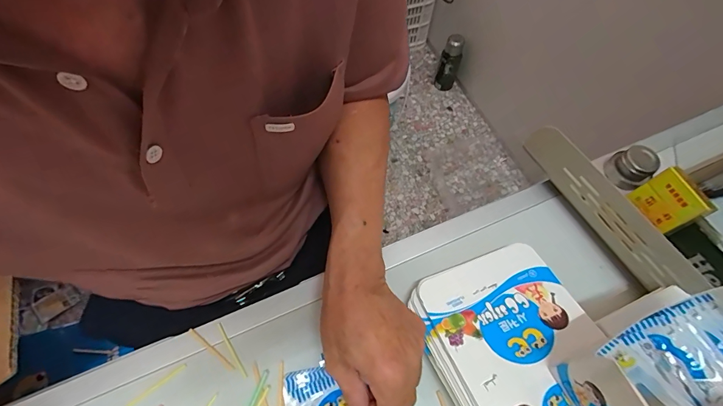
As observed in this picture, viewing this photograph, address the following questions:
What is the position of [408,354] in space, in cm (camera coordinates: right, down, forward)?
(3.8, 12.1, 29.6)

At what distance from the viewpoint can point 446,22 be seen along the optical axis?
1.277 m

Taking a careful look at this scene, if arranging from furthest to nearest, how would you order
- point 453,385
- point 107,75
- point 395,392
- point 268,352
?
point 268,352 > point 453,385 > point 395,392 > point 107,75

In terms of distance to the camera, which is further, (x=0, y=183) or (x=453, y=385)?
(x=453, y=385)

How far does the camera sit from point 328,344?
1.020 feet

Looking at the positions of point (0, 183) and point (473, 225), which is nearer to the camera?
point (0, 183)

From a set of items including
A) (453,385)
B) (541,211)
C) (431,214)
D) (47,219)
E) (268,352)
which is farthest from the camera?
(431,214)

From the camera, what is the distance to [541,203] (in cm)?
47.1

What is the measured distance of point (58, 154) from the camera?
190 millimetres

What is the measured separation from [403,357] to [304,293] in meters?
0.144

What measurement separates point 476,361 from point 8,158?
355 mm

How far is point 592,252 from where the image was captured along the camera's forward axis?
0.433 metres

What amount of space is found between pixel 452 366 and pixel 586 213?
0.245 m

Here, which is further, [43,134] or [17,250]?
[17,250]

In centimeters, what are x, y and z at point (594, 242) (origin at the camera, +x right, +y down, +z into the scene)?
(27.5, 4.6, 43.7)

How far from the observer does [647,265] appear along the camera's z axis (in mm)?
383

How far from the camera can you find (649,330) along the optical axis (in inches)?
11.63

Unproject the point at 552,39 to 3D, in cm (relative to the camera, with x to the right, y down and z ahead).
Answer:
(23.2, -19.8, 44.9)

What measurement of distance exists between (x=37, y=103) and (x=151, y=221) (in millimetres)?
110

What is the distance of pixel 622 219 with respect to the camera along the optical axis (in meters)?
0.392

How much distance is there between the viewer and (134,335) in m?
0.423

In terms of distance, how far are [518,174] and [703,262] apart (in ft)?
2.846

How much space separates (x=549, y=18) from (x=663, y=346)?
14.42 inches
